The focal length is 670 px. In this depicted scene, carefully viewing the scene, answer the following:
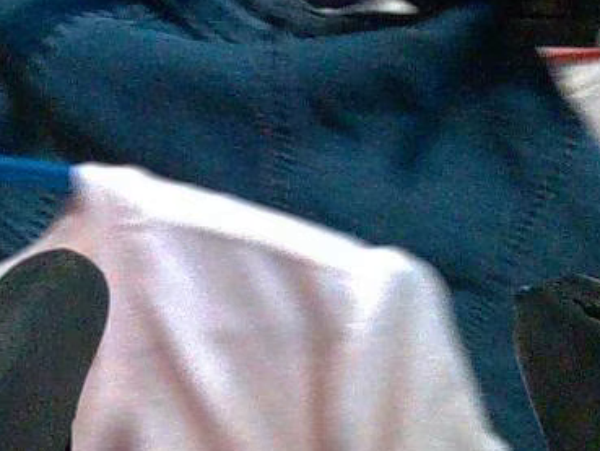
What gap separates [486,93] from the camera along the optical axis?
0.215 metres

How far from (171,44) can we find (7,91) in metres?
0.062

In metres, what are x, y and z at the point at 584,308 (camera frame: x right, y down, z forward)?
(0.036, 0.011, 0.087)

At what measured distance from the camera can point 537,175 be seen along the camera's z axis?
224 millimetres

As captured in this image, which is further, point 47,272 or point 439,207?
point 439,207

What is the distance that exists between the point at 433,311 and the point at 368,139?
0.058 m

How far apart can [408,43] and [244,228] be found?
75 millimetres

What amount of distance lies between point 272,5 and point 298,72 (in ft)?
0.098

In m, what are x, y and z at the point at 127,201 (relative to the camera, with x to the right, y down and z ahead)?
(-0.047, -0.007, 0.178)

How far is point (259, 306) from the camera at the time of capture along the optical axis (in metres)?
0.198

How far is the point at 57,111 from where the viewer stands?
216 millimetres

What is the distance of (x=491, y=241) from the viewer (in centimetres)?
22.8

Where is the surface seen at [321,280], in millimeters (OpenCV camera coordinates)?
(6, 16, 189)

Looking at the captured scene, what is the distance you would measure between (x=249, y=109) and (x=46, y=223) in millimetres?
71

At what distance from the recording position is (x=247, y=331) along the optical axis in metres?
0.205

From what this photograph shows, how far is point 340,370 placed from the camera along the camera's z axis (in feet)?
0.677

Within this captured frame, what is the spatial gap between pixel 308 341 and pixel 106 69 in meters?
0.107

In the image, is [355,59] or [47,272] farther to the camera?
[355,59]

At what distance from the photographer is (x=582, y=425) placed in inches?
3.34

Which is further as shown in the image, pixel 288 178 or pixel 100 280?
pixel 288 178

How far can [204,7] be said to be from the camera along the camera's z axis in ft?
0.718
